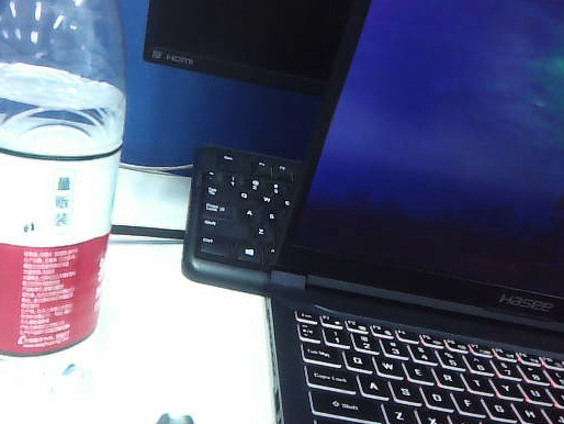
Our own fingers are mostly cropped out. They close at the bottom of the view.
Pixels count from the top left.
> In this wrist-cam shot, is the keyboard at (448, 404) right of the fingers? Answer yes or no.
yes
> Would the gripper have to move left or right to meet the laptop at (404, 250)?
Right, judging by the image.
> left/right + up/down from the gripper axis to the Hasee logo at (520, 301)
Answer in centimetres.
It's 21.4 cm to the right and 14.0 cm down in the gripper's frame.
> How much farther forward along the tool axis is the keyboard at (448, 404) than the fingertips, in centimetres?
About 12.6 cm, forward only.
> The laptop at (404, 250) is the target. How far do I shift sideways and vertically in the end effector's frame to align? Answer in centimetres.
Aligning the claw with the laptop at (404, 250) in the tool frame takes 12.7 cm to the right and 10.1 cm down.
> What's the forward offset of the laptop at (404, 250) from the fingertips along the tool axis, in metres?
Still 0.219 m.
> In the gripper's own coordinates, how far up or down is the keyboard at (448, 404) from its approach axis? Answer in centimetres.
The up/down move of the end effector in its own frame that lines it up with the keyboard at (448, 404) is 14.0 cm down.
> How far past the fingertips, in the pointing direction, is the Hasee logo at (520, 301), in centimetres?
Roughly 21.6 cm.
